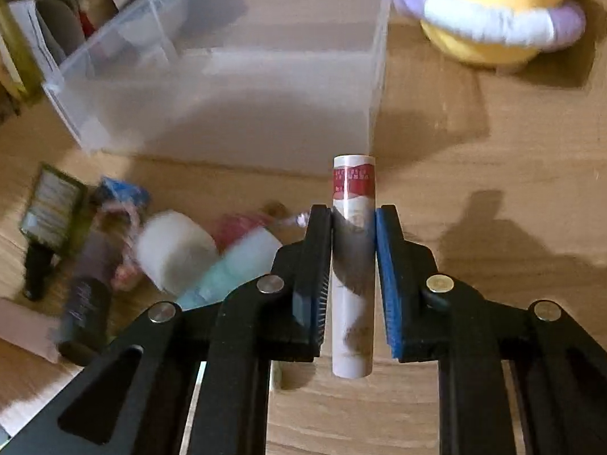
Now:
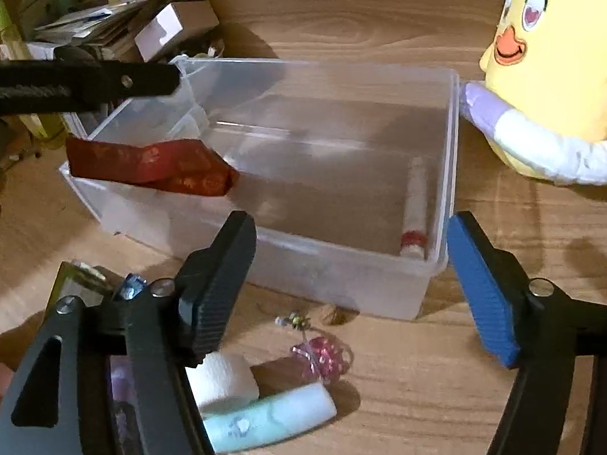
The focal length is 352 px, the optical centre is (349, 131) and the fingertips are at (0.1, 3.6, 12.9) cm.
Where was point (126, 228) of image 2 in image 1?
[102, 144]
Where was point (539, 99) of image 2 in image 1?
out of view
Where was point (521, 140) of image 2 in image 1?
[447, 12]
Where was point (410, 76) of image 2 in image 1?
out of view
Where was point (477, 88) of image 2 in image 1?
out of view
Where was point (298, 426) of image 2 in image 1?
[251, 271]
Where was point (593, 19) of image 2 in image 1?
out of view
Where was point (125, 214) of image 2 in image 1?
[102, 129]
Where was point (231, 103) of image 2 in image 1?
[197, 35]
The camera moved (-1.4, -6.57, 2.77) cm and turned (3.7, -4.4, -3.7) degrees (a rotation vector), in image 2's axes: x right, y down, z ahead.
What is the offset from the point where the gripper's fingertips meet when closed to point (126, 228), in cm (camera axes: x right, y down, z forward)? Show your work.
In image 1: (102, 144)
Lens distortion: too large to triangulate
Depth ≈ 22.4 cm
Right of the camera ≈ -17.1 cm
Down from the camera ≈ 7.5 cm
Offset = (right, down, depth) - fingertips = (-17.1, 7.5, 22.4) - (0.1, 3.6, 12.9) = (-17.2, 3.9, 9.5) cm
Would the fingertips close on that exact spot? no
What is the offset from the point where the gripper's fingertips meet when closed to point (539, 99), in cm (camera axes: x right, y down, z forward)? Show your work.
In image 1: out of view, so can't triangulate
Depth ≈ 19.1 cm
Right of the camera ≈ 11.5 cm
Down from the camera ≈ -1.9 cm
Offset = (right, down, depth) - fingertips = (11.5, -1.9, 19.1) - (0.1, 3.6, 12.9) = (11.4, -5.5, 6.2) cm
Would the fingertips close on that exact spot? no
